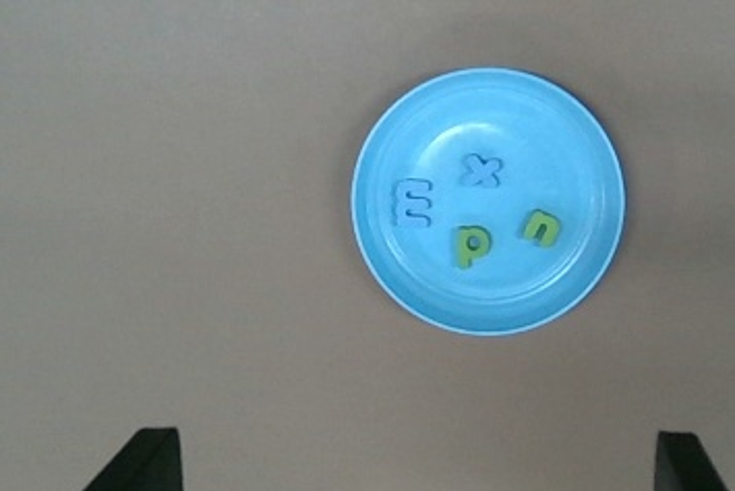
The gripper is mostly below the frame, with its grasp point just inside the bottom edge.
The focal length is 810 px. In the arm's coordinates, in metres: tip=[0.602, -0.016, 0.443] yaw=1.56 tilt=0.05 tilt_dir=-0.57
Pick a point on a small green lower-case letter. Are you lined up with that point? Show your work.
Small green lower-case letter: pixel (473, 239)
Where the gripper would land: (469, 181)
Offset right in the image ≈ 0.002 m
Offset up in the image ≈ -0.044 m
Image right, in the arm's axes = (cos(yaw), sin(yaw)) = (cos(1.56), sin(1.56)) = (0.011, 1.000)
Image up, in the arm's axes = (-sin(yaw), cos(yaw)) = (-1.000, 0.011)
Move = offset right · image right + offset up · image up = 0.002 · (0.011, 1.000) + (-0.044) · (-1.000, 0.011) = (0.044, 0.002) m
New position = tip + move = (0.602, -0.016) + (0.044, 0.002) = (0.646, -0.014) m
Length of the move = √(0.044² + 0.002²) = 0.044 m
Lined up (within 0.02 m)? 0.044 ≥ 0.02, so no
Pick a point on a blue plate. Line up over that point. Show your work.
Blue plate: pixel (487, 185)
Where the gripper would land: (469, 181)
Offset right in the image ≈ 0.014 m
Offset up in the image ≈ -0.003 m
Image right, in the arm's axes = (cos(yaw), sin(yaw)) = (cos(1.56), sin(1.56)) = (0.011, 1.000)
Image up, in the arm's axes = (-sin(yaw), cos(yaw)) = (-1.000, 0.011)
Move = offset right · image right + offset up · image up = 0.014 · (0.011, 1.000) + (-0.003) · (-1.000, 0.011) = (0.003, 0.014) m
New position = tip + move = (0.602, -0.016) + (0.003, 0.014) = (0.605, -0.002) m
Length of the move = √(0.003² + 0.014²) = 0.014 m
Already lined up (within 0.02 m)? 0.014 < 0.02, so yes
